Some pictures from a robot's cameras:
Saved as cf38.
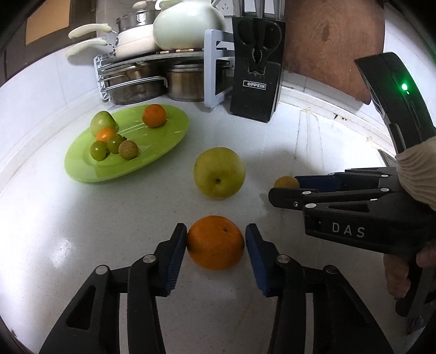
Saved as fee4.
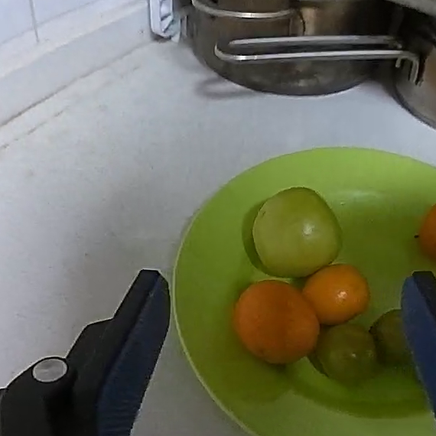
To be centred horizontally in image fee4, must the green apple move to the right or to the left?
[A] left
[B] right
A

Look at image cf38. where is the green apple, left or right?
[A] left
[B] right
A

